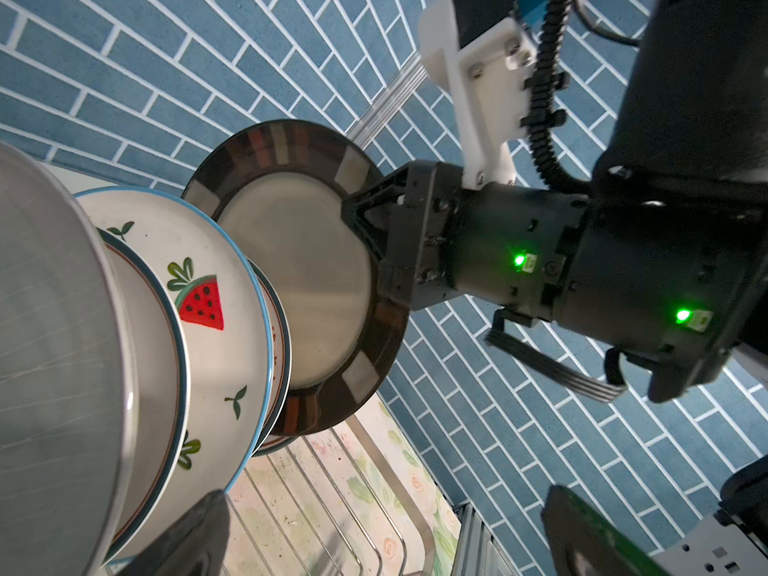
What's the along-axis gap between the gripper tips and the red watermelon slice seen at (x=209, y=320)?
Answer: The forward distance from the fingertips along the approach axis to the red watermelon slice seen at (x=209, y=320) is 12.0 centimeters.
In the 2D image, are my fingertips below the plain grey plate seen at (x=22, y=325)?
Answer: Yes.
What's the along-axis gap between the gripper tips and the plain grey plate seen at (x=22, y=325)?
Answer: The forward distance from the fingertips along the approach axis to the plain grey plate seen at (x=22, y=325) is 5.7 centimeters.
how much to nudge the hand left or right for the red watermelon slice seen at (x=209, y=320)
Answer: The off-center distance of the red watermelon slice seen at (x=209, y=320) from the gripper centerline is 10.8 centimeters left.
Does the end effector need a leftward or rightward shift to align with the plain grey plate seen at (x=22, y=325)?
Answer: To reach the plain grey plate seen at (x=22, y=325), the hand has to go left.
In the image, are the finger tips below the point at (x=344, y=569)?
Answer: No.
